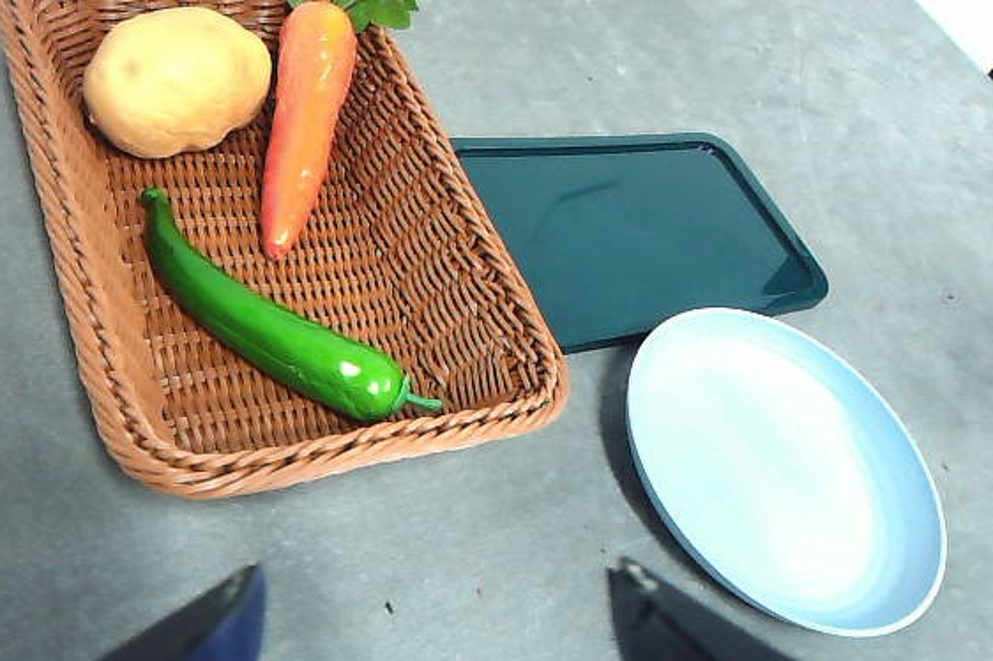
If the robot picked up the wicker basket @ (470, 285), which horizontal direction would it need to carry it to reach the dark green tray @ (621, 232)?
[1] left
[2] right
2
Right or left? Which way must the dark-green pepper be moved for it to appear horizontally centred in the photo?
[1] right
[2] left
1
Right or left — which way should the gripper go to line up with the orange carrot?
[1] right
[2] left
2
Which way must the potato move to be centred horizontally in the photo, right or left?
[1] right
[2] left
1
